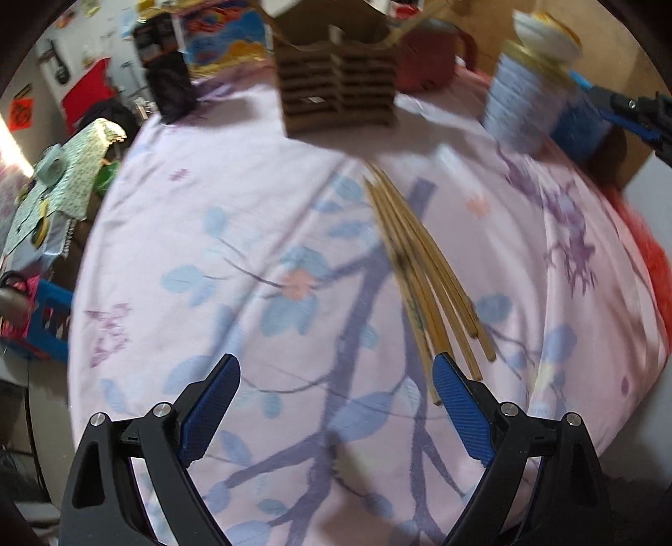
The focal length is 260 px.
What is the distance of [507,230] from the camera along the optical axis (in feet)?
0.734

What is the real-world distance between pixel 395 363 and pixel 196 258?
187 mm

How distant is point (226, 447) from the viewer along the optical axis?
14.4 centimetres

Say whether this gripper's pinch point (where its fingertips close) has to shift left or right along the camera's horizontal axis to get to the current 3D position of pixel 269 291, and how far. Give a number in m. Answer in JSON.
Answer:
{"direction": "left", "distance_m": 0.052}

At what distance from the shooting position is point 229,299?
19.0 cm

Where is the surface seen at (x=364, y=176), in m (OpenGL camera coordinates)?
(0.028, 0.112, -0.247)

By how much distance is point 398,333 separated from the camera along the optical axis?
0.600 ft

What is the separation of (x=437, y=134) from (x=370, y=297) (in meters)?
0.261

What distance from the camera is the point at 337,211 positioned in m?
0.228

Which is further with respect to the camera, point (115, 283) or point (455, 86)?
point (455, 86)

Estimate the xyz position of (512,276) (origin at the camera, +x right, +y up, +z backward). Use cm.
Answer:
(16.4, 0.9, -20.3)

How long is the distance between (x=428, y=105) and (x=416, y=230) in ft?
0.903

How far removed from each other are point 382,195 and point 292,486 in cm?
25.6

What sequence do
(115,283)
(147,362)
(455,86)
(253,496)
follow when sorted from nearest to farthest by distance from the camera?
(253,496), (147,362), (115,283), (455,86)

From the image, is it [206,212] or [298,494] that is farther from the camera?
[206,212]

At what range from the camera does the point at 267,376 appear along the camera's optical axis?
0.168 meters

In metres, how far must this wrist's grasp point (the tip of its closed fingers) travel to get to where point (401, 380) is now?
0.067

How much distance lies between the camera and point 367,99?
249 millimetres

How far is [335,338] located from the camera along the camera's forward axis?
18.1 cm

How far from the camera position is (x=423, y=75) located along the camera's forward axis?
0.956 feet

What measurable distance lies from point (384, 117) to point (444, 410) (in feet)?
1.073

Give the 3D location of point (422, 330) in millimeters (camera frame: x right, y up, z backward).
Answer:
(63, -33, -183)

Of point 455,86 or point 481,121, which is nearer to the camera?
point 481,121

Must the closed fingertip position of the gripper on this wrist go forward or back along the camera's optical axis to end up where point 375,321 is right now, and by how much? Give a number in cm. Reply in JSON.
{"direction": "forward", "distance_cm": 5.6}

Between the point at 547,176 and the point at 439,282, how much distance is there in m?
0.298

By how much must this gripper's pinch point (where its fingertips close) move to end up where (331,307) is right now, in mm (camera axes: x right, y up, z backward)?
(-4, 19, -60)

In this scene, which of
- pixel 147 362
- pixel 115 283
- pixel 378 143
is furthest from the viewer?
pixel 378 143
